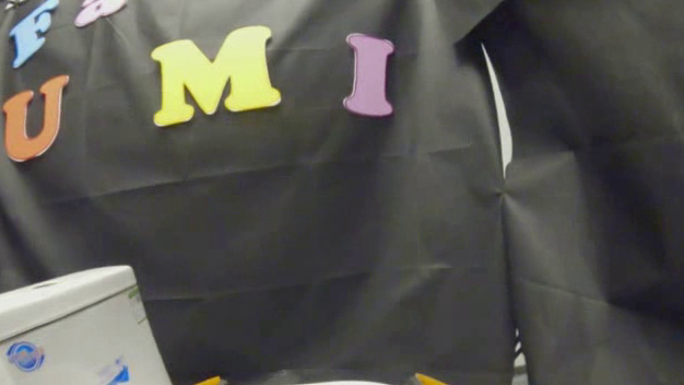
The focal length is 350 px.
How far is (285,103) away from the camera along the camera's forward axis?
1.015 metres

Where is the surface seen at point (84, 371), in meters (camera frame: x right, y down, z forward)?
(-0.371, 0.275, 0.336)

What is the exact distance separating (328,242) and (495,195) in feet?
1.723

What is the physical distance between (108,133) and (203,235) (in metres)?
0.496

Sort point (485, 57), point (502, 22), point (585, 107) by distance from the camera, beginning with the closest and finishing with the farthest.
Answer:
point (585, 107), point (502, 22), point (485, 57)

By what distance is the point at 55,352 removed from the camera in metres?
0.298

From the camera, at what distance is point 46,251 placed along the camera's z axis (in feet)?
2.750

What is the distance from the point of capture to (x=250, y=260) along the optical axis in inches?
40.34

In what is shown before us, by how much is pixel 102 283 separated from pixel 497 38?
1.124 meters

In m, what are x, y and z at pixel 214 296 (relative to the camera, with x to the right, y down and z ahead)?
(-0.402, 0.368, 1.011)

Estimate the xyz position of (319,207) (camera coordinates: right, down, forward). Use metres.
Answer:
(-0.067, 0.050, 1.052)

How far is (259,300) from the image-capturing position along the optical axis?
3.374 ft

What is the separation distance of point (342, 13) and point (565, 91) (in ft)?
2.431

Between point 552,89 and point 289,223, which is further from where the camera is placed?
point 289,223

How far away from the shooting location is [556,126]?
27.55 inches

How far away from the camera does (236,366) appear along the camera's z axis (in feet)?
3.322

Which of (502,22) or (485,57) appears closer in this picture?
(502,22)

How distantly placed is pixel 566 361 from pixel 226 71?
130.0 cm

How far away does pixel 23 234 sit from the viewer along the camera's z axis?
0.801 metres

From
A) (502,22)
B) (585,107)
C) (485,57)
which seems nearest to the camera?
(585,107)

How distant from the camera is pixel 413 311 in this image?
1.041m

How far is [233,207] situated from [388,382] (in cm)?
82.9

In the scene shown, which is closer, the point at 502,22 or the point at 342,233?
the point at 502,22
